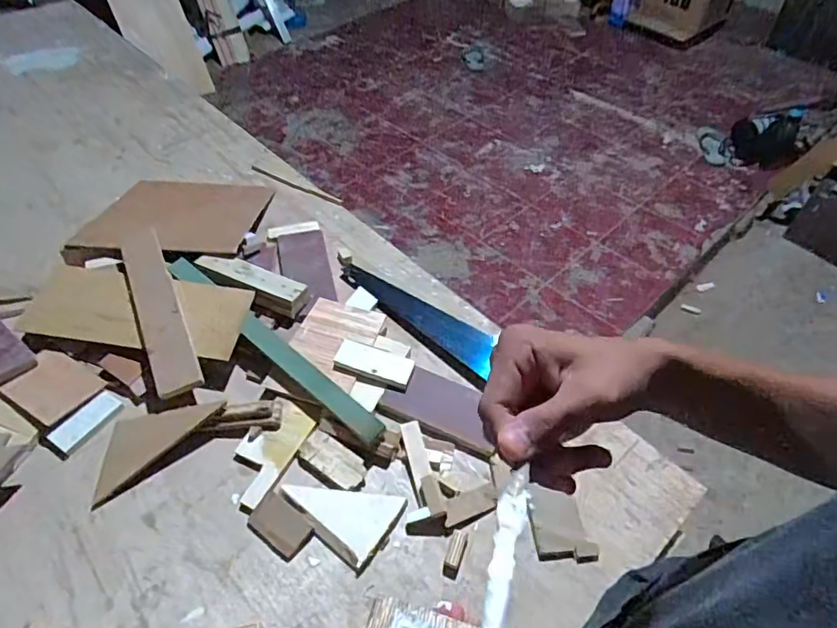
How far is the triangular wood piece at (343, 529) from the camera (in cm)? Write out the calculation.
Edges: (281, 485), (368, 564)
True span ≈ 16.0 cm
Span in the image = √((368 - 281)² + (564 - 485)²) = 118 px
Focal length ≈ 550 px
Distance = focal length · true span / span in the image = 550 · 16.0 / 118 = 74.6 cm
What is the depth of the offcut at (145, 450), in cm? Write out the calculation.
Edges: (94, 509), (216, 401)
True span ≈ 23.7 cm
Span in the image = √((216 - 94)² + (509 - 401)²) = 163 px
Distance = focal length · true span / span in the image = 550 · 23.7 / 163 = 80.0 cm
